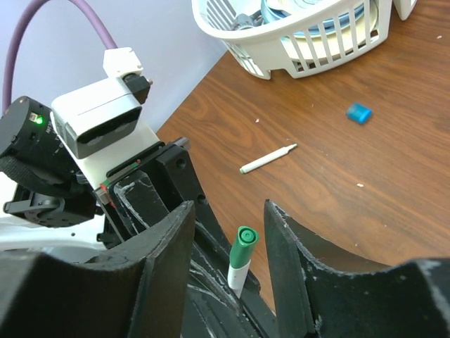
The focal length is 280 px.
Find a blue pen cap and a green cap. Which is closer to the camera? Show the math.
Blue pen cap: at (358, 113), depth ≈ 43.6 cm
Green cap: at (247, 237), depth ≈ 14.5 cm
Comparison: 14.5 < 43.6
Closer to the camera: green cap
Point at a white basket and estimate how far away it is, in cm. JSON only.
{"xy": [264, 48], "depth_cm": 45.9}
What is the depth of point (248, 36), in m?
0.421
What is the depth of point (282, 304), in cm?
9.0
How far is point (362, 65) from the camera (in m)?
0.482
